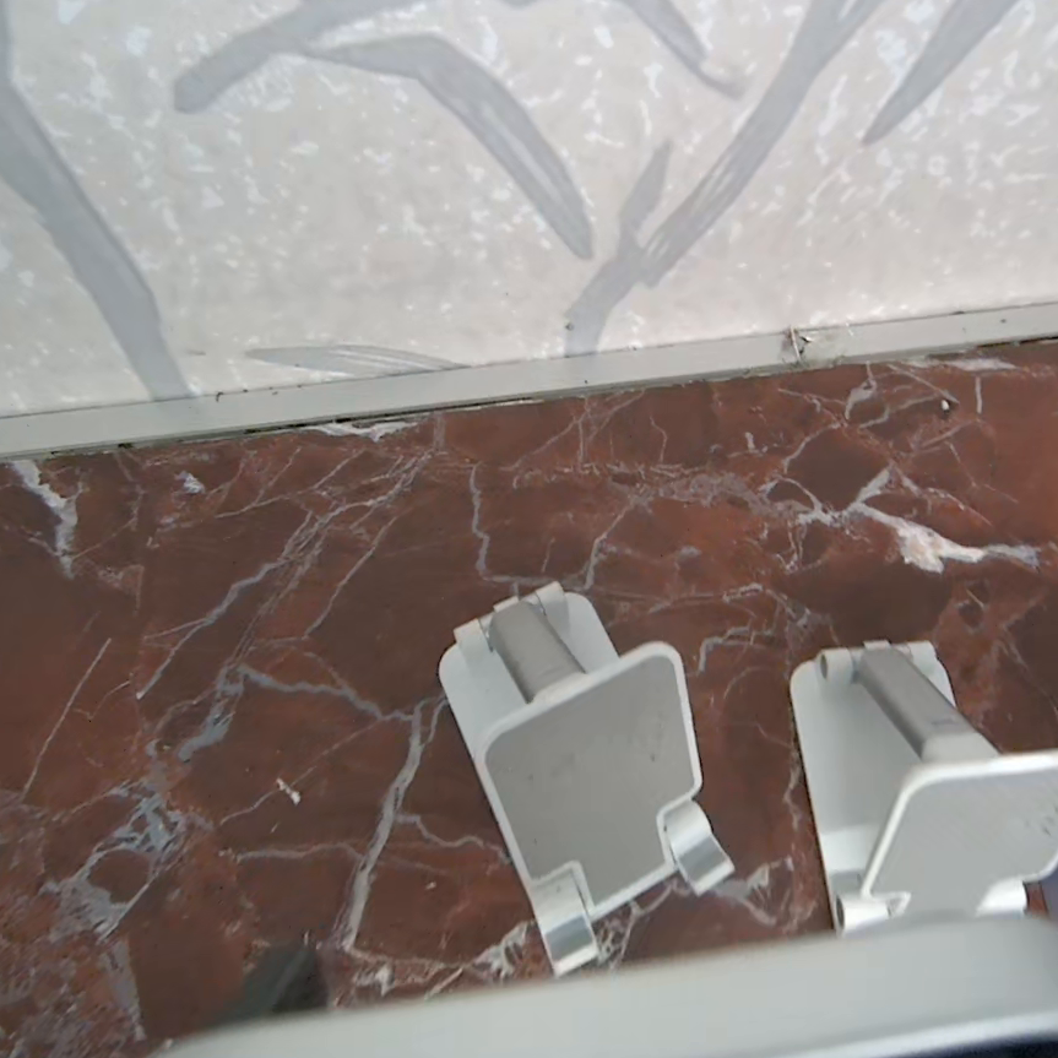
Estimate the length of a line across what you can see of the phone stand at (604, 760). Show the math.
Actual span: about 6.6 cm
Edges: (490, 805), (693, 726)
Apparent span = sqrt((693 - 490)^2 + (805 - 726)^2) = 218 px
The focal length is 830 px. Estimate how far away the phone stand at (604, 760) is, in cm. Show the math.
Depth = focal length * actual span / apparent span = 830 * 6.6 / 218 = 25.1 cm
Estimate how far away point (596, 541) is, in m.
0.366
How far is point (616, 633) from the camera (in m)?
0.347
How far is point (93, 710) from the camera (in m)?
0.318
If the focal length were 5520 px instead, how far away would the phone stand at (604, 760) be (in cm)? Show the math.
Depth = focal length * actual span / apparent span = 5520 * 6.6 / 218 = 167.1 cm
